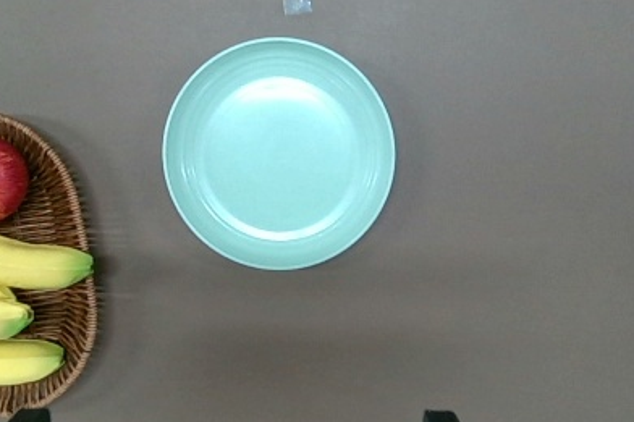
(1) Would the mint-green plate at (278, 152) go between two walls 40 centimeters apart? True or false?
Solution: true
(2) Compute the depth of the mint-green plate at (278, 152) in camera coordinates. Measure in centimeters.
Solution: 55.2 centimeters
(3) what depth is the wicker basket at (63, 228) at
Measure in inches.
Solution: 22.1 inches
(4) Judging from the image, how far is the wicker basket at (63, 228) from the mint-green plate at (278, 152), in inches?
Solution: 8.1 inches
